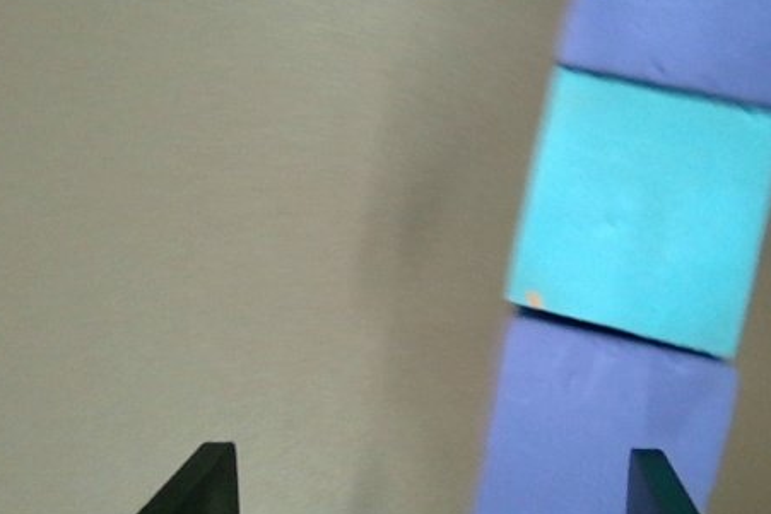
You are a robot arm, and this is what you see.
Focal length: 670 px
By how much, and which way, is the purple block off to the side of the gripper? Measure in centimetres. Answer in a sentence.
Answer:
Compared with the fingertips, the purple block sits off to the side by 4 cm right.
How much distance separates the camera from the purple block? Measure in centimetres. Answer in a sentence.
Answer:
The depth of the purple block is 16 cm.
